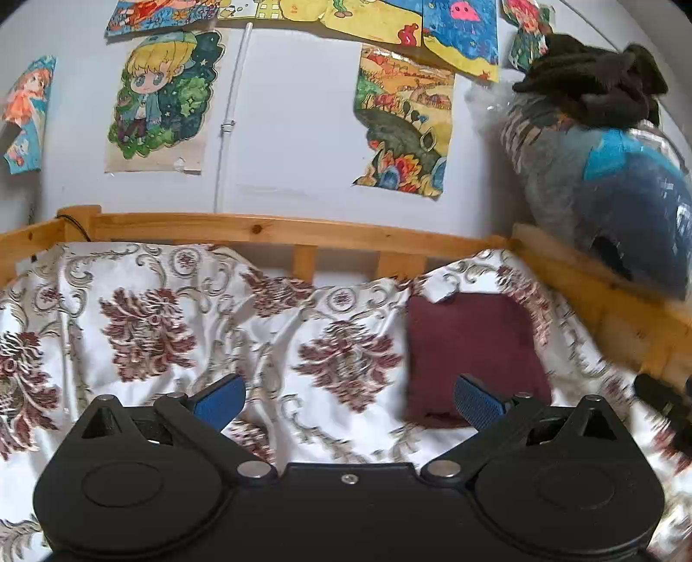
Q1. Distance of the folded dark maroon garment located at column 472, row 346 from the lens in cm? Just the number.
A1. 51.0

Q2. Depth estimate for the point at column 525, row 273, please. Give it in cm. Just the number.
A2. 64.6

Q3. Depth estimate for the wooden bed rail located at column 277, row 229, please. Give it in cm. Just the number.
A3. 66.2

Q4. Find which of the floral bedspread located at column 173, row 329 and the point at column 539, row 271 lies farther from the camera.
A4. point at column 539, row 271

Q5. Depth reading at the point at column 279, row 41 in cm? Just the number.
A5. 57.1

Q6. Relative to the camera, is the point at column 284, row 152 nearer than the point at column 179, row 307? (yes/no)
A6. No

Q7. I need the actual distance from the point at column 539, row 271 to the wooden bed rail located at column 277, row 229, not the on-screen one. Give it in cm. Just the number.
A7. 63.3

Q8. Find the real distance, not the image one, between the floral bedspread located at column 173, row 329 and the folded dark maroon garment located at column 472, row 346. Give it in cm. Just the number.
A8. 48.5

